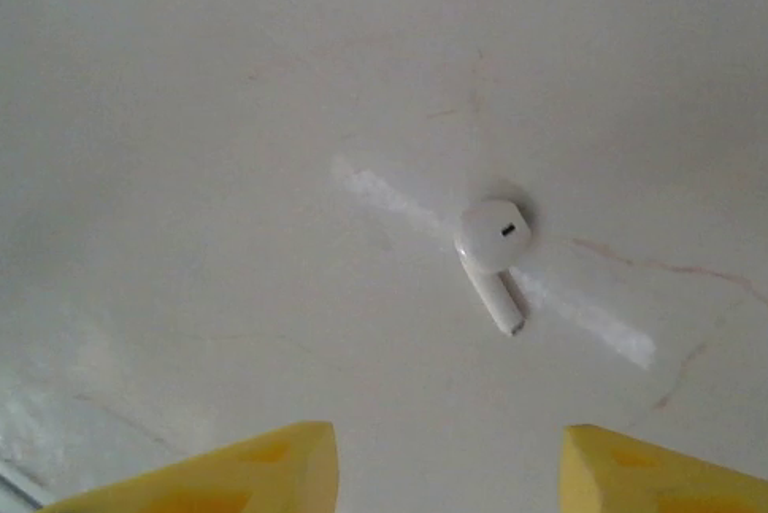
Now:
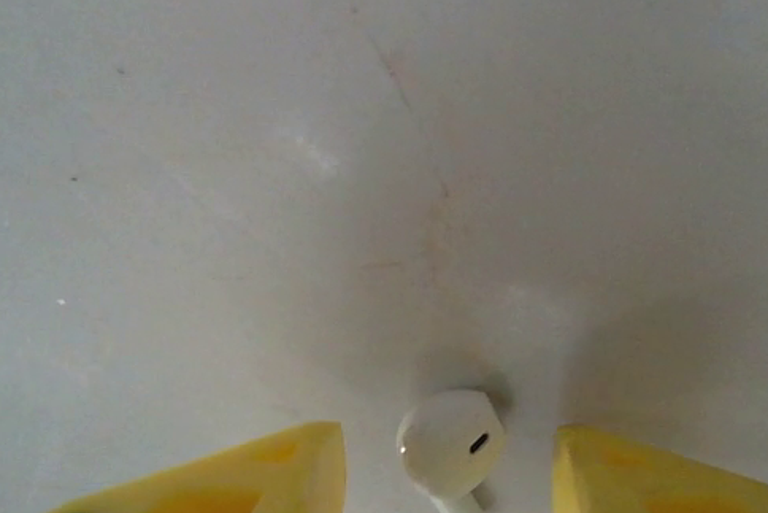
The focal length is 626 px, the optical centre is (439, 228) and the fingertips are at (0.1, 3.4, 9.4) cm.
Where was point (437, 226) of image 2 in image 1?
[476, 79]
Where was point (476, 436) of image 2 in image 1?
[506, 224]
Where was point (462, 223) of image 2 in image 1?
[494, 75]
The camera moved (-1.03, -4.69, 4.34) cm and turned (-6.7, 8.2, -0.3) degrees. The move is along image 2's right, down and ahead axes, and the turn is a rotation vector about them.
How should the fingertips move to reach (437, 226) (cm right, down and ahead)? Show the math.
Match in image 1: (476, 79)
Lens distortion: small
Without the rotation = (476, 79) rotated by (6.7, -8.2, 0.3) degrees = (387, -1)
Disparity in y = -1 - 226 = -227 px
Pixels from centre = -1 - 228 = -229 px
Depth = (focal length · move down - pixels from centre · move ahead) / disparity = (626 · (-4.69) - (-229) · 4.34) / (-227) = (-2935.94 - (-993.86)) / (-227) = -1942.08 / (-227) = 8.6 cm
Right of the camera = (x - centre x) · depth / focal length = (437 - 439) · 8.6 / 626 = 0.0 cm
Down from the camera = (y - centre y) · depth / focal length = (226 - 228) · 8.6 / 626 = 0.0 cm
From the fingertips = (right, down, depth) - fingertips = (0.0, 0.0, 8.6) - (0.1, 3.4, 9.4) = (-0.1, -3.4, -0.8) cm
Between the fingers? no
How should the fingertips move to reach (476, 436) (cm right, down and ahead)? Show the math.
Match in image 1: (506, 224)
Lens distortion: small
Without the rotation = (506, 224) rotated by (6.7, -8.2, 0.3) degrees = (416, 151)
Disparity in y = 151 - 436 = -285 px
Pixels from centre = 151 - 228 = -77 px
Depth = (focal length · move down - pixels from centre · move ahead) / disparity = (626 · (-4.69) - (-77) · 4.34) / (-285) = (-2935.94 - (-334.18)) / (-285) = -2601.76 / (-285) = 9.1 cm
Right of the camera = (x - centre x) · depth / focal length = (476 - 439) · 9.1 / 626 = 0.5 cm
Down from the camera = (y - centre y) · depth / focal length = (436 - 228) · 9.1 / 626 = 3.0 cm
From the fingertips = (right, down, depth) - fingertips = (0.5, 3.0, 9.1) - (0.1, 3.4, 9.4) = (0.4, -0.4, -0.3) cm
Between the fingers? yes
